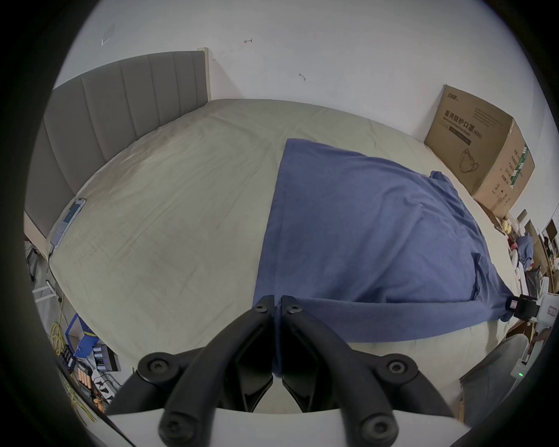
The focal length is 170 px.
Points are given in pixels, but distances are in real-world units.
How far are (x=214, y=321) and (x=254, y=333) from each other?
0.11 m

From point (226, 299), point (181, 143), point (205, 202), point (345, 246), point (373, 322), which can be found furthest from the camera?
point (181, 143)

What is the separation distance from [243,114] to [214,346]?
715 mm

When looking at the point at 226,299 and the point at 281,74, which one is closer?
the point at 226,299

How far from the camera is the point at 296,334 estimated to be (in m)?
0.07

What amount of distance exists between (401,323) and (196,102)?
1.16 metres

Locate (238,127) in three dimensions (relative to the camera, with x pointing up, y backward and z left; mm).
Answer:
(303, -466, 128)

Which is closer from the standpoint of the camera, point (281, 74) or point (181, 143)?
point (181, 143)

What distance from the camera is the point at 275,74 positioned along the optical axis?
73.8 centimetres

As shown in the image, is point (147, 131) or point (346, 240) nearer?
point (346, 240)

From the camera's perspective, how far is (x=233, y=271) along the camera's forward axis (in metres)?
0.18

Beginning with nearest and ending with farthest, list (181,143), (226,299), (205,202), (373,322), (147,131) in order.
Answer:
(373,322) → (226,299) → (205,202) → (181,143) → (147,131)

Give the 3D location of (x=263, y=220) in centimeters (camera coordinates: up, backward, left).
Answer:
(0.4, -23.5, 2.2)

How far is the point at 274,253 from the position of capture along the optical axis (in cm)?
20.5

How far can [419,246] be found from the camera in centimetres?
21.9

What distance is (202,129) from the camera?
0.46 meters

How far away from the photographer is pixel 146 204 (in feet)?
0.79

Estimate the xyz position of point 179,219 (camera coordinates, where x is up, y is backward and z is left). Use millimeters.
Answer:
(6, -226, 151)

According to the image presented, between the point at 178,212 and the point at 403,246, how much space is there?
356 millimetres

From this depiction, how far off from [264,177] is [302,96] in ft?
2.86

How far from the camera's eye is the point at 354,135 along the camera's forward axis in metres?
0.52

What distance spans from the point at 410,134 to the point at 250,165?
118.7 centimetres

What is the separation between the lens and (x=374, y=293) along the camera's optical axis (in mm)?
173
